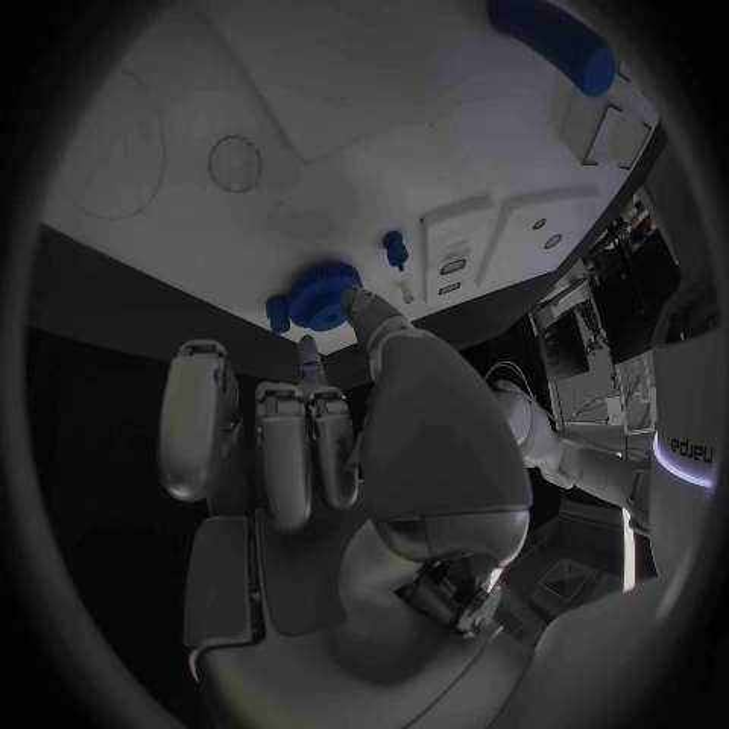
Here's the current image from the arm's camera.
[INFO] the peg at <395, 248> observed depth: 12.5 centimetres
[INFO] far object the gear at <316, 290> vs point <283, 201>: The gear at <316, 290>
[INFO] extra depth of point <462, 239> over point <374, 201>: 3.1 centimetres
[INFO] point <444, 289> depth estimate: 19.8 centimetres
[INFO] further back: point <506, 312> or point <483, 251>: Point <506, 312>
